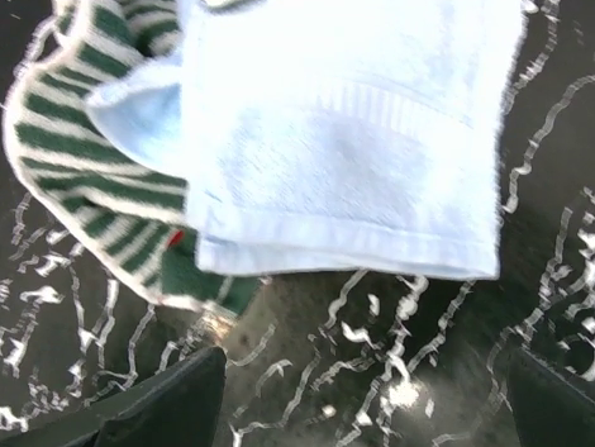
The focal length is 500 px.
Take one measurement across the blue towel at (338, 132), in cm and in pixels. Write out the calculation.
Physical size ~ 20.3 cm
Opposite edges: (103, 132), (498, 132)
Size in pixels = 498 - 103 = 395 px
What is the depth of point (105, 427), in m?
0.087
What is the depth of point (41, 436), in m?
0.084
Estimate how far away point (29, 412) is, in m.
0.291
